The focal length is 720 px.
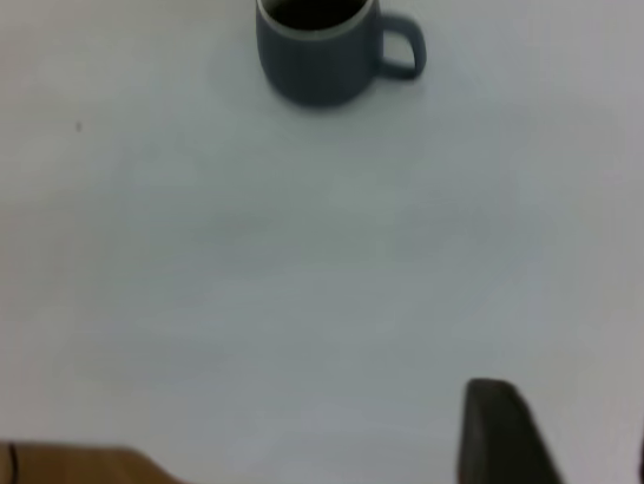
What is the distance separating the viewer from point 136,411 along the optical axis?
1.551ft

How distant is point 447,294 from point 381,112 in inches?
6.08

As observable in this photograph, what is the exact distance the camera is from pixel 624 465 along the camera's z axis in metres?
0.46

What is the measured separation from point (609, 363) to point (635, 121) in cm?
18.9

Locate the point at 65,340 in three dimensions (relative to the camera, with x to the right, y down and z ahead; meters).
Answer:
(-0.177, 0.068, 0.492)

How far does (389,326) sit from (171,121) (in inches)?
9.25

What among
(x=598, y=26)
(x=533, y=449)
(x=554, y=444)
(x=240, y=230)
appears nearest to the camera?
(x=533, y=449)

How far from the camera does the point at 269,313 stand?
49.7 cm

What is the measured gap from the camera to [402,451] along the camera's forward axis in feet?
1.51

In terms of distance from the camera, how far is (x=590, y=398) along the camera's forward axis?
0.47 m

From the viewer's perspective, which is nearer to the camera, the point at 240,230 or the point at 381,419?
the point at 381,419

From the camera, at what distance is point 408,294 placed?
500 mm

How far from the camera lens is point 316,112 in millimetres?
560

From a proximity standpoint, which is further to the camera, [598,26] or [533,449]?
[598,26]

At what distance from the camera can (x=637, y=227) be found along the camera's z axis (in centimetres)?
51.6

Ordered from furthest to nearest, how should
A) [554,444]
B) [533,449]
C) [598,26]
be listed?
[598,26] > [554,444] > [533,449]

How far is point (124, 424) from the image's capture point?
0.47m

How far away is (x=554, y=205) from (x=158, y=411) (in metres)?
0.31

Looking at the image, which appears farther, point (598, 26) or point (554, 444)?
point (598, 26)

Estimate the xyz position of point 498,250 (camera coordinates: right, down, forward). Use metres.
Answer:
(0.124, 0.006, 0.511)

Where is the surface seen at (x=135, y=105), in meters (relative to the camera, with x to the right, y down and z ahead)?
(-0.149, -0.109, 0.567)

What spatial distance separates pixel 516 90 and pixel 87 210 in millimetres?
340

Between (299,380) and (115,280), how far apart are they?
0.494 ft
